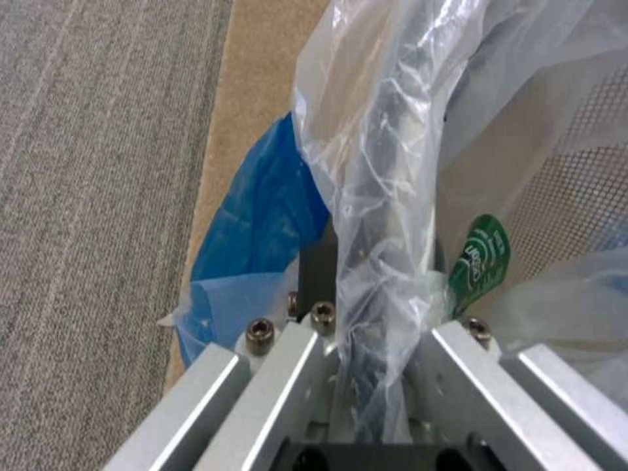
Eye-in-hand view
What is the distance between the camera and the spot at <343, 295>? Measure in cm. about 9.4 centimetres
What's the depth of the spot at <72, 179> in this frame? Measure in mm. about 441 millimetres
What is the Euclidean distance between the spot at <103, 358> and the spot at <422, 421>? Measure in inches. about 15.9 inches
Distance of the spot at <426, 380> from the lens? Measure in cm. about 8.9 centimetres
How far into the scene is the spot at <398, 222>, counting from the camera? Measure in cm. about 9.3 centimetres
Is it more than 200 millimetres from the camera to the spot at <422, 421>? no
